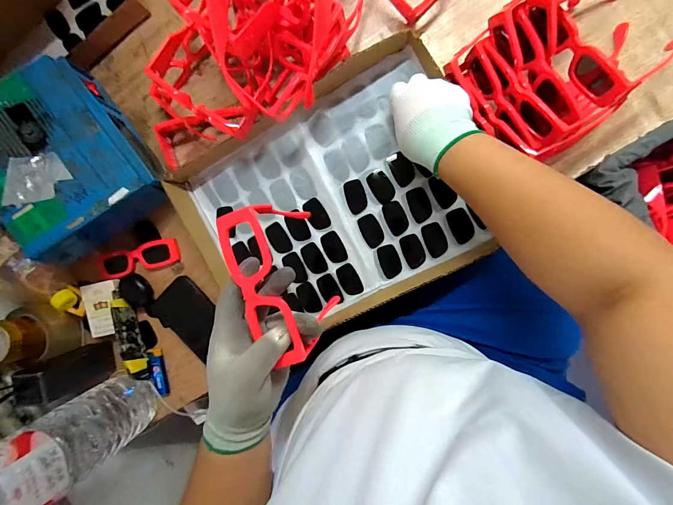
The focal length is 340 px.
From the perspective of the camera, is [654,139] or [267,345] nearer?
[267,345]

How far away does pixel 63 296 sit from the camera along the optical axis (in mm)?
517

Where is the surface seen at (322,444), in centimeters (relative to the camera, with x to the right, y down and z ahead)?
(-1.2, 17.4, 30.7)

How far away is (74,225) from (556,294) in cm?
57.2

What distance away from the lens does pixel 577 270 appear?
287 millimetres

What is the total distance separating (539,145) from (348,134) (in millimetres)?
249

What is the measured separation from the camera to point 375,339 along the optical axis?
44.5 centimetres

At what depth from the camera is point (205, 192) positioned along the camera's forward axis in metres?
0.544

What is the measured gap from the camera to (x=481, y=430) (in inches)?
10.23

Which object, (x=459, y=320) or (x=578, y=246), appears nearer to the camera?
(x=578, y=246)

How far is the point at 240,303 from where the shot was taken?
0.313 m

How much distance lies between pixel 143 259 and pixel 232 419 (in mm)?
386

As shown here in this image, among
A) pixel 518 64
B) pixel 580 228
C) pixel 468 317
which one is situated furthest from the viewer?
pixel 468 317

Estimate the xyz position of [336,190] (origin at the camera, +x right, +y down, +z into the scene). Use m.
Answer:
(0.000, -0.094, 0.510)

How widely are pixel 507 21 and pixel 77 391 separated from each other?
778mm

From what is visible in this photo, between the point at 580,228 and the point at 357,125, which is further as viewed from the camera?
the point at 357,125

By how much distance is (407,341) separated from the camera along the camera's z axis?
0.436 m

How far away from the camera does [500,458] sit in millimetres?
233

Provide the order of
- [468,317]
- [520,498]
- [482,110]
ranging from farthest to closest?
1. [468,317]
2. [482,110]
3. [520,498]

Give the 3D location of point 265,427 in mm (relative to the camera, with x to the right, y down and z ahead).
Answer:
(-71, 174, 335)

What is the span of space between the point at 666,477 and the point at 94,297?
0.690 m

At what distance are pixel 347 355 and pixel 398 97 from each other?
32.4 cm

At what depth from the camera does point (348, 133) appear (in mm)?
498
